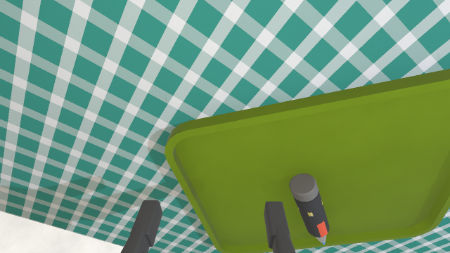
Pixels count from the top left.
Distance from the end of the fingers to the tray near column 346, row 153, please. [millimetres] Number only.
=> 97
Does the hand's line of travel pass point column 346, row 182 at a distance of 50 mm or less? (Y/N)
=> N
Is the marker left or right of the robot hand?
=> right
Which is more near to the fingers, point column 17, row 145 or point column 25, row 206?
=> point column 17, row 145
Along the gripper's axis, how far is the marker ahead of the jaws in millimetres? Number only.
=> 17
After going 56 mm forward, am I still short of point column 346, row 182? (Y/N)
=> N
